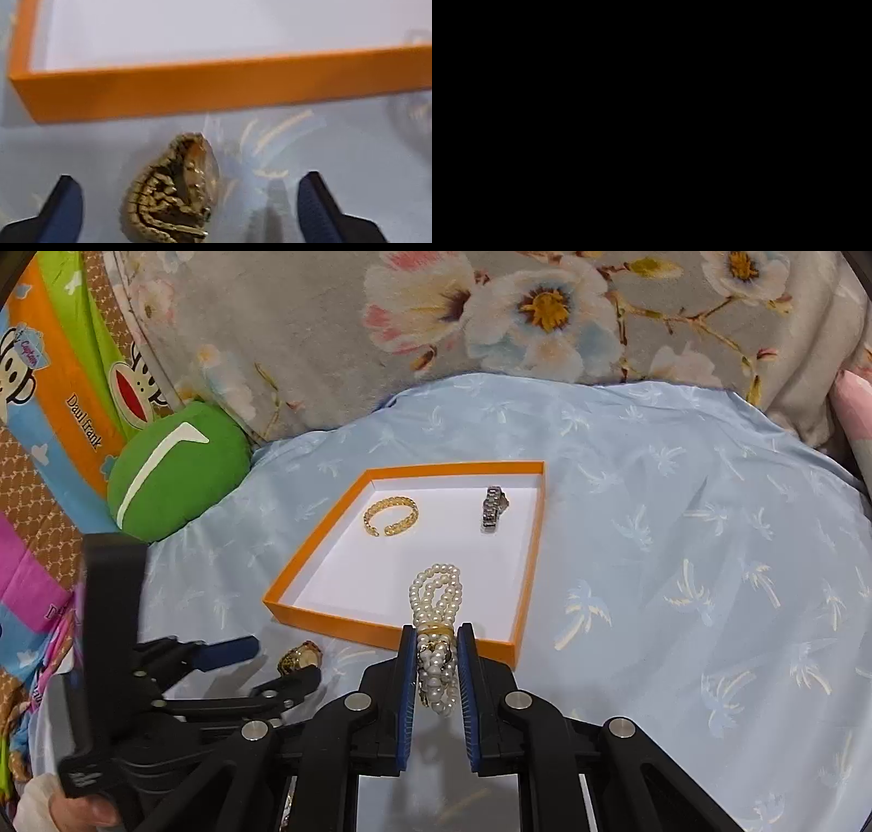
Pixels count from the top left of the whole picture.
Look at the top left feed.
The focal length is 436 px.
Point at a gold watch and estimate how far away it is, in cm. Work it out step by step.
Position in the image: (176, 209)
Opposite edges: (124, 197), (215, 200)
Apparent span = sqrt((215 - 124)^2 + (200 - 197)^2) = 91 px
Actual span: about 2.9 cm
Depth = focal length * actual span / apparent span = 436 * 2.9 / 91 = 13.9 cm
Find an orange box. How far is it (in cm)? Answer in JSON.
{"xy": [258, 81], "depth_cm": 14.4}
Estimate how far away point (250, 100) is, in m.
0.15
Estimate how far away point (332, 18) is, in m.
0.19
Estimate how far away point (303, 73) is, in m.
0.14
